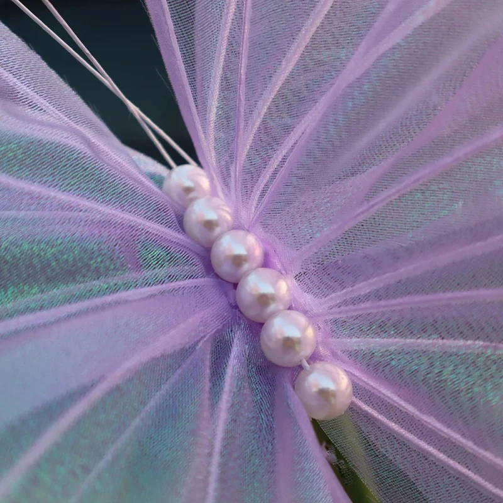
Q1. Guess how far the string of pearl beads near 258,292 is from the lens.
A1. The camera is 12.8 centimetres from the string of pearl beads near 258,292.

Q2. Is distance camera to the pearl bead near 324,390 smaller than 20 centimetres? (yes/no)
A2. Yes

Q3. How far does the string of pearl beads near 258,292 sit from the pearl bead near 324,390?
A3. Approximately 1.6 centimetres.

